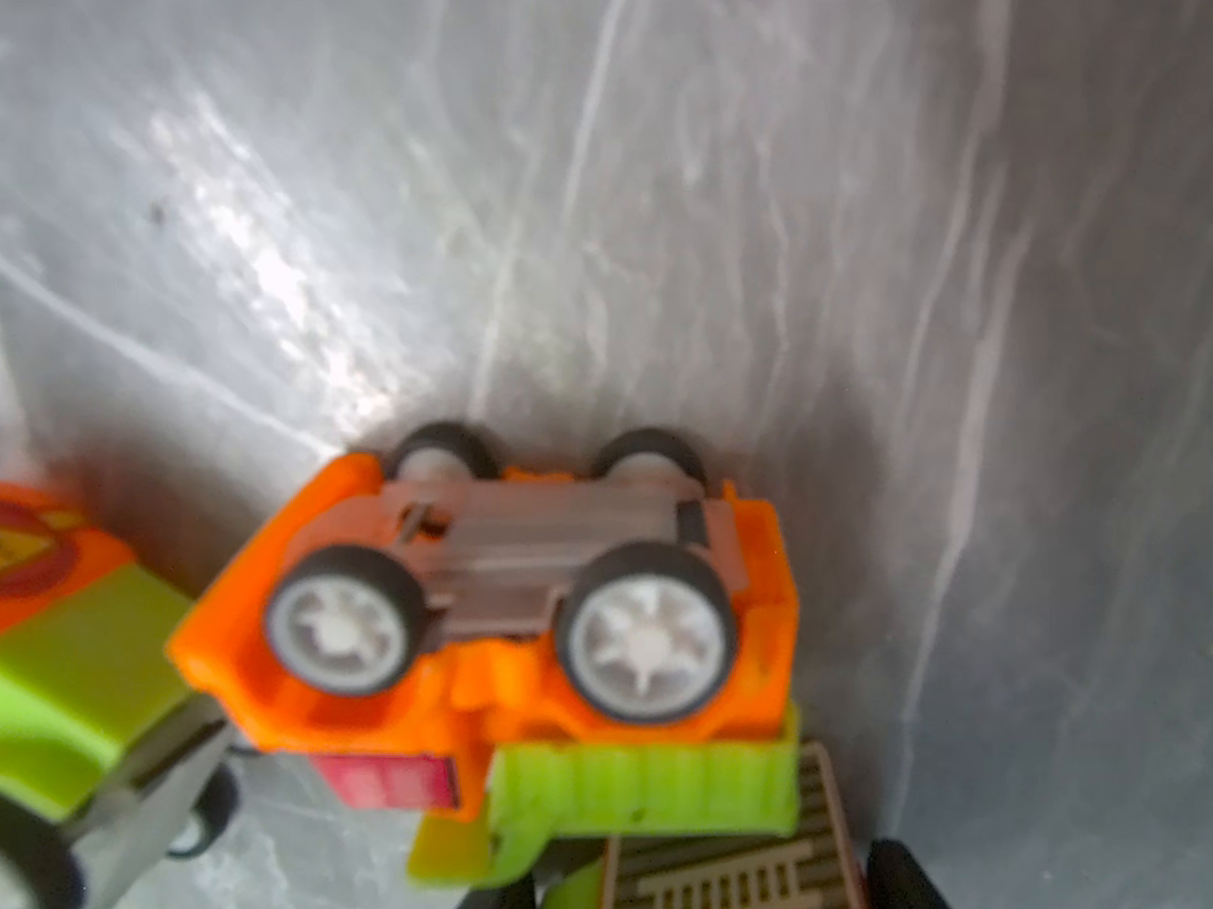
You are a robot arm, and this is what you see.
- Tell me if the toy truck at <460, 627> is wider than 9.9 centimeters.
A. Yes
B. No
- B
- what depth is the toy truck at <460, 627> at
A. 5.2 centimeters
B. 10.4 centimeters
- A
